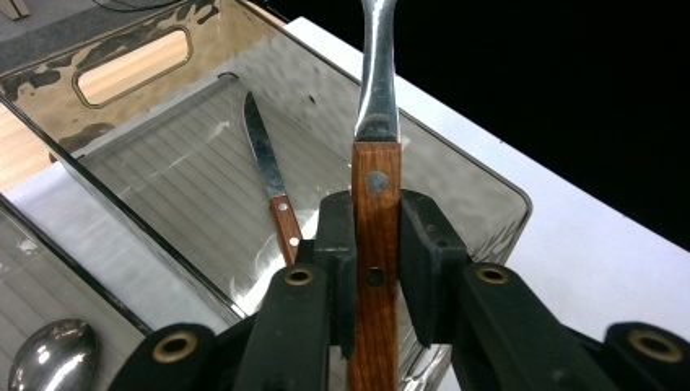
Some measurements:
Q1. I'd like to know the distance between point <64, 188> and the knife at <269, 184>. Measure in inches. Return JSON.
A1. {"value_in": 5.3}

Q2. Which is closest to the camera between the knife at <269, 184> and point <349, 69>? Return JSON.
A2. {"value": "knife at <269, 184>"}

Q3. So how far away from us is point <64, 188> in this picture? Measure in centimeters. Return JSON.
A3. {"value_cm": 23.5}

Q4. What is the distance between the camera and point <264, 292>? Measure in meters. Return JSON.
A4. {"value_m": 0.224}

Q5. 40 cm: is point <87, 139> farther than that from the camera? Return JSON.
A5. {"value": false}

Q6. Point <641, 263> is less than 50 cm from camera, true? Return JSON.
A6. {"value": true}

